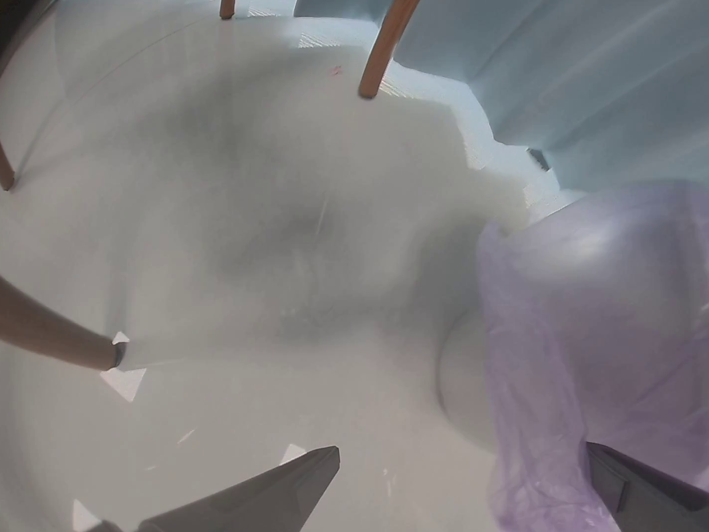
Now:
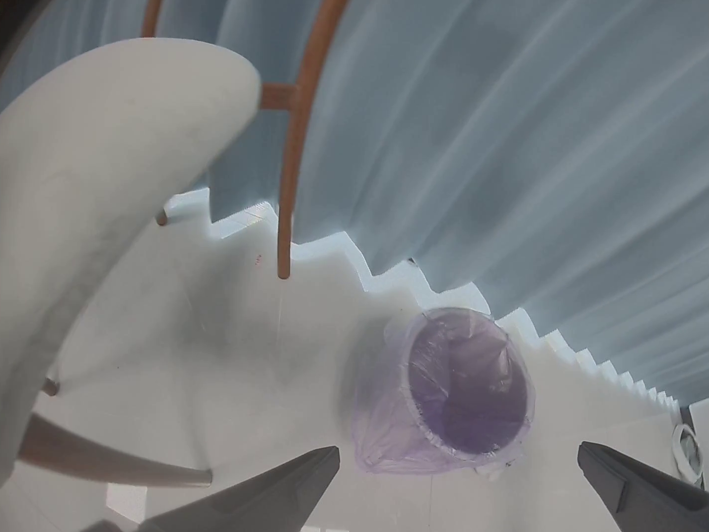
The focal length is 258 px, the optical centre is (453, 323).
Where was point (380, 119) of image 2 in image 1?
out of view
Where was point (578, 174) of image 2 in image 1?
out of view
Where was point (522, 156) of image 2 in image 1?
out of view
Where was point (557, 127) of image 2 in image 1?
out of view
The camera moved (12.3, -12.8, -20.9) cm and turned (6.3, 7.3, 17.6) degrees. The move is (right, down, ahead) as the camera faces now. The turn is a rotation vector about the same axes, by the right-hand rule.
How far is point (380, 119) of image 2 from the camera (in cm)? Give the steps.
In image 1: out of view, so can't triangulate
Estimated depth ~ 37.3 cm
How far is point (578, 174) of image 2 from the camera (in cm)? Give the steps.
In image 1: out of view, so can't triangulate
Estimated depth ~ 41.4 cm
